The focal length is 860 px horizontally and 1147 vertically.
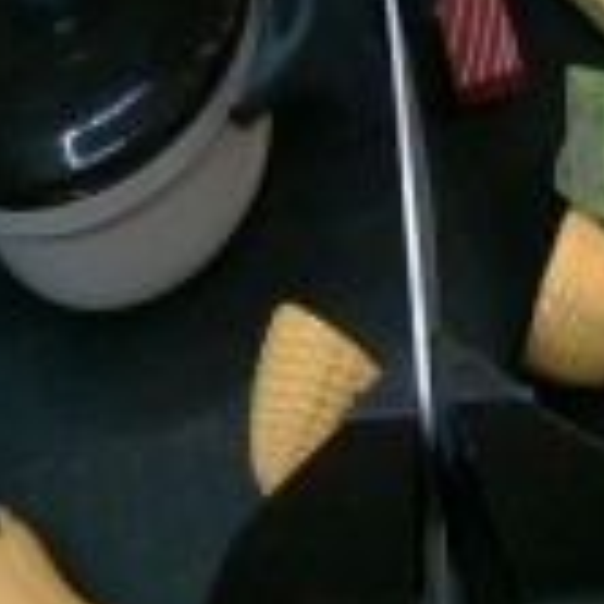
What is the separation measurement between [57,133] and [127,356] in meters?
0.07

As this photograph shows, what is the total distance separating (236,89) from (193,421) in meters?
0.08

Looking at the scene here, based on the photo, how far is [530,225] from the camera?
283 mm

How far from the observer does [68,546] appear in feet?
0.89

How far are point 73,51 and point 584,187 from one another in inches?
6.28

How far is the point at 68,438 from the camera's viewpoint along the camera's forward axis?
28.7cm

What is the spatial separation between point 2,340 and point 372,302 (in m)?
0.13

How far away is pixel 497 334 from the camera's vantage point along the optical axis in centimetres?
26.9

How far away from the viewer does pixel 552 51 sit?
313 millimetres

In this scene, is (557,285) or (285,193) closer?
(557,285)

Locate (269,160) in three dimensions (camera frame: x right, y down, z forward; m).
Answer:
(-0.011, -0.040, 0.319)

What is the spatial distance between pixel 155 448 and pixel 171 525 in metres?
0.02

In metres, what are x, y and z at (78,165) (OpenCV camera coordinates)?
(-0.063, -0.029, 0.251)

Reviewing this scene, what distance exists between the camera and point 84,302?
0.29 metres

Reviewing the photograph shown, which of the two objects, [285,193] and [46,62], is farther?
[285,193]

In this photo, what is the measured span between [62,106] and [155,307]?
67 mm

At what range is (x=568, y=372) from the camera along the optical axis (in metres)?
0.24

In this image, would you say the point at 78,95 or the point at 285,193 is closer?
the point at 78,95

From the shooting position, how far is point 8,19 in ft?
0.88

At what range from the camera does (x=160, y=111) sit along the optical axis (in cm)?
25.1

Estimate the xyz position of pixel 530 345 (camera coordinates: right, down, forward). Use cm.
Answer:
(6.5, 0.9, 23.9)
